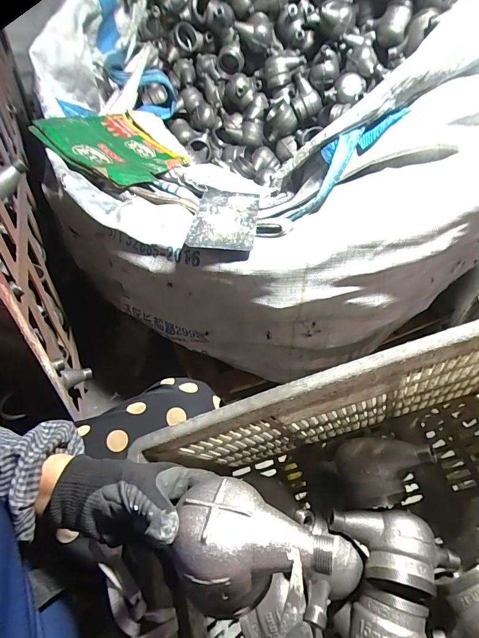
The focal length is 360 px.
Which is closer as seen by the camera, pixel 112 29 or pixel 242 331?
pixel 242 331

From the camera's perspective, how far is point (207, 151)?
113.9 centimetres

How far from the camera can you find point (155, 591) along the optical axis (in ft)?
1.07

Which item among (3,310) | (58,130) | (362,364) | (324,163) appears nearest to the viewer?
(362,364)

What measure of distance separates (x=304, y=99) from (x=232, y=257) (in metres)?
0.77

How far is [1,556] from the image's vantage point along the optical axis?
0.26m

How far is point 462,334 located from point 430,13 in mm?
791

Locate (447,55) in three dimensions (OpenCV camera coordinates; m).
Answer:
(0.360, -0.455, 0.613)

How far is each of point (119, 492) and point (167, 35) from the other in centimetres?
135.1

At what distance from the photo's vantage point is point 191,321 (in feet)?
2.44

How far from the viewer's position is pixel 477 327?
32.7cm

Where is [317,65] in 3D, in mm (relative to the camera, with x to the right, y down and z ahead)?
(224, -731, 1022)

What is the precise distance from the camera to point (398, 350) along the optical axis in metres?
0.34

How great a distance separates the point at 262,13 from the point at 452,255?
0.99 m

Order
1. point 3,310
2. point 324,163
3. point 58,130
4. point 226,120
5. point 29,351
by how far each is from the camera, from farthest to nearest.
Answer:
point 226,120, point 58,130, point 324,163, point 29,351, point 3,310

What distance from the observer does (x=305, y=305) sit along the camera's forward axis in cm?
64.0

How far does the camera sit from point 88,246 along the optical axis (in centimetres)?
75.0

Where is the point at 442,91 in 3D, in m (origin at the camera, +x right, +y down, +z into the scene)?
(0.363, -0.408, 0.634)

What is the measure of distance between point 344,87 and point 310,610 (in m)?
1.13

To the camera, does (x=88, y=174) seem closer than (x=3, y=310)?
No

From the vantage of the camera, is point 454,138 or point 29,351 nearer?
point 29,351

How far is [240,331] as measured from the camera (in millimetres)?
726

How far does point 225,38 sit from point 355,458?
127.8 centimetres
